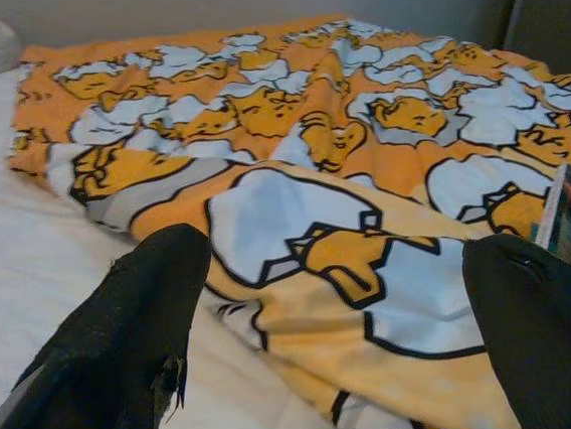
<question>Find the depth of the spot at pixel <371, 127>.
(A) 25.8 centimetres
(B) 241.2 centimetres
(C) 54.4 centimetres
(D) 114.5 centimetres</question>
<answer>C</answer>
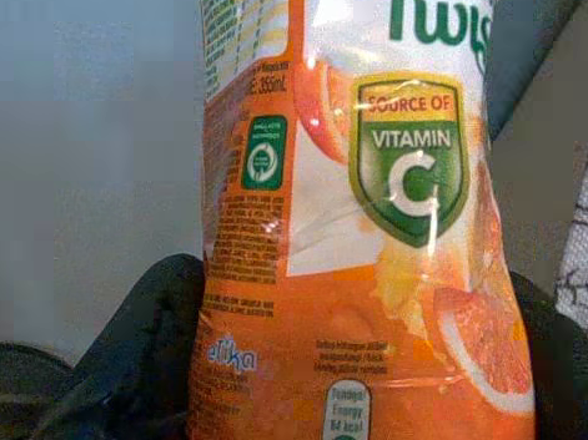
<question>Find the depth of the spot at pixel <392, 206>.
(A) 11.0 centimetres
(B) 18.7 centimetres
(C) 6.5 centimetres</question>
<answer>C</answer>
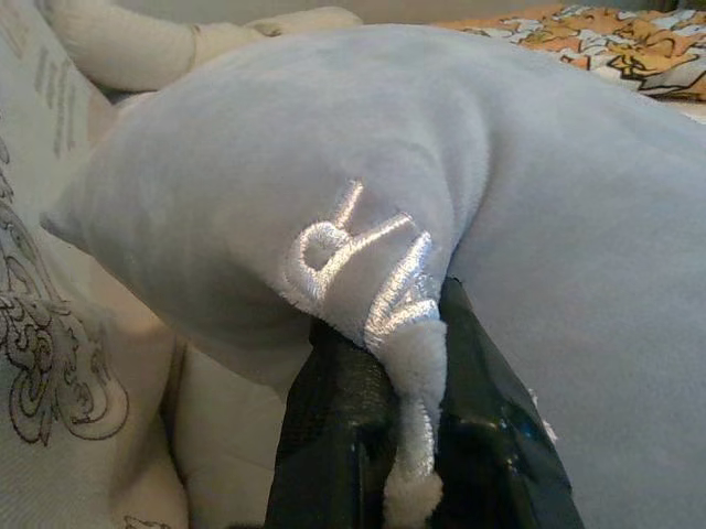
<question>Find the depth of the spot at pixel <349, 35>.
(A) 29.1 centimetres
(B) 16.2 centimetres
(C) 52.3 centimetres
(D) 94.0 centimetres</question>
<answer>B</answer>
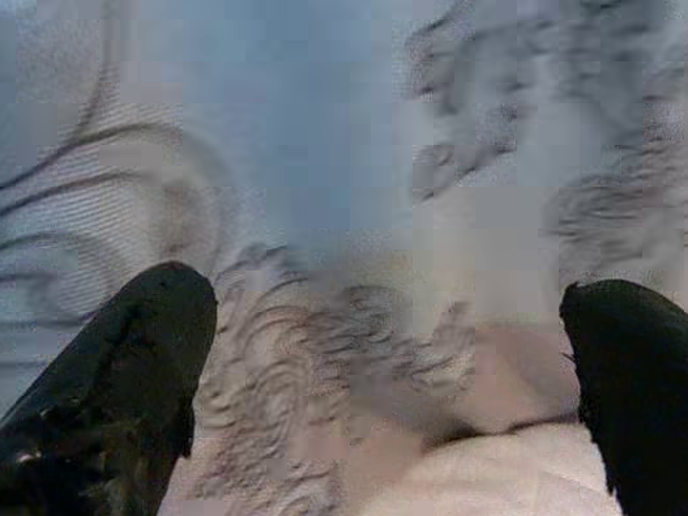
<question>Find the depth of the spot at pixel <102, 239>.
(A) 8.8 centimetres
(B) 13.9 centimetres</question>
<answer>B</answer>
